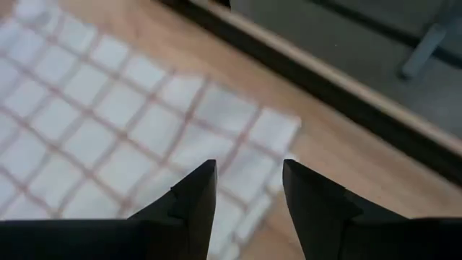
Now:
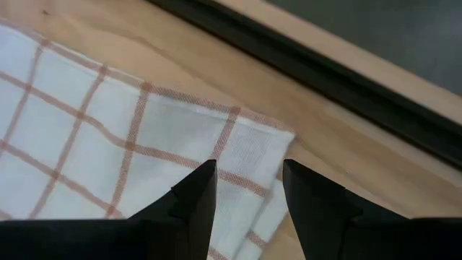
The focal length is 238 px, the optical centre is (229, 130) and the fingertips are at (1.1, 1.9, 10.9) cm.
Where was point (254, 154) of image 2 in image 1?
[274, 133]
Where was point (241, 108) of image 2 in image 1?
[267, 104]
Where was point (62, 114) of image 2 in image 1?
[138, 96]
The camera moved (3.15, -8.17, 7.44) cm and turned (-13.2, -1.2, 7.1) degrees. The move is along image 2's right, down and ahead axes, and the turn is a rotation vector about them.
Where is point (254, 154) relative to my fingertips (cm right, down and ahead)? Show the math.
Match in image 1: (274, 133)
Lens distortion: small
With the camera's turn undone = (274, 133) rotated by (13.2, 1.2, -7.1) degrees = (277, 71)
Parallax in y = 71 − 154 = -83 px
Pixels from centre = 71 − 130 = -59 px
Depth = (focal length × move down − pixels from centre × move ahead) / parallax = (238 × (-8.17) − (-59) × 7.44) / (-83) = (-1944.46 − (-438.96)) / (-83) = -1505.5 / (-83) = 18.1 cm
Right of the camera = (x − centre x) × depth / focal length = (254 − 229) × 18.1 / 238 = 1.9 cm
Down from the camera = (y − centre y) × depth / focal length = (154 − 130) × 18.1 / 238 = 1.8 cm
From the fingertips = (right, down, depth) − fingertips = (1.9, 1.8, 18.1) − (1.1, 1.9, 10.9) = (0.8, -0.1, 7.2) cm
Is that point where the fingertips would close? no
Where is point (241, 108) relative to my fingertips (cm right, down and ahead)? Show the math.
Match in image 1: (267, 104)
Lens distortion: small
With the camera's turn undone = (267, 104) rotated by (13.2, 1.2, -7.1) degrees = (267, 41)
Parallax in y = 41 − 108 = -67 px
Pixels from centre = 41 − 130 = -89 px
Depth = (focal length × move down − pixels from centre × move ahead) / parallax = (238 × (-8.17) − (-89) × 7.44) / (-67) = (-1944.46 − (-662.16)) / (-67) = -1282.3 / (-67) = 19.1 cm
Right of the camera = (x − centre x) × depth / focal length = (241 − 229) × 19.1 / 238 = 1.0 cm
Down from the camera = (y − centre y) × depth / focal length = (108 − 130) × 19.1 / 238 = -1.8 cm
From the fingertips = (right, down, depth) − fingertips = (1.0, -1.8, 19.1) − (1.1, 1.9, 10.9) = (-0.1, -3.7, 8.2) cm
Is that point where the fingertips would close? no
